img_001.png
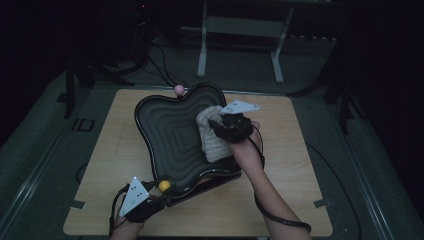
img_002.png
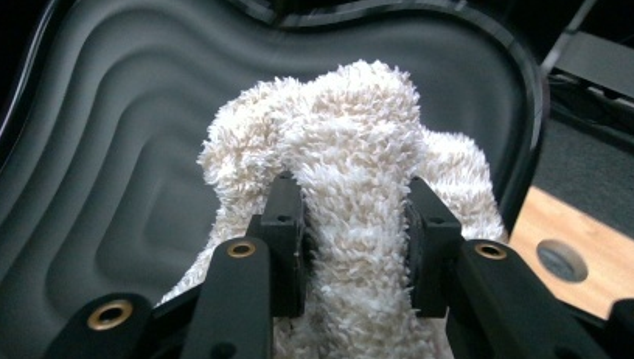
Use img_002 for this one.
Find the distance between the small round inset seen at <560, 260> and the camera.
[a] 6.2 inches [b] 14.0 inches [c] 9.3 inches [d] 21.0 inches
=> [b]
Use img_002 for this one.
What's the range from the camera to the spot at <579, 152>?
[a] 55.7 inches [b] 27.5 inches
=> [a]
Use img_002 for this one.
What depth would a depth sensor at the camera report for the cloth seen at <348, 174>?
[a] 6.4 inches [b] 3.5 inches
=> [b]
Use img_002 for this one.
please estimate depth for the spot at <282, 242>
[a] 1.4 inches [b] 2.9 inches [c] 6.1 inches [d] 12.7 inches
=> [b]
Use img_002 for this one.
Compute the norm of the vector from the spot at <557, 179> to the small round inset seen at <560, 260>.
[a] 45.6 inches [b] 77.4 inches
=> [a]
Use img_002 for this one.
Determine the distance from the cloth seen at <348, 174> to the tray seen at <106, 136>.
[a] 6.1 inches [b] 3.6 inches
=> [a]
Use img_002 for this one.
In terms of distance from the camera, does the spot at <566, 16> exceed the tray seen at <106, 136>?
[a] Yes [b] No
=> [a]
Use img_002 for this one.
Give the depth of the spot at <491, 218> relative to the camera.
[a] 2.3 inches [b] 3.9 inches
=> [b]
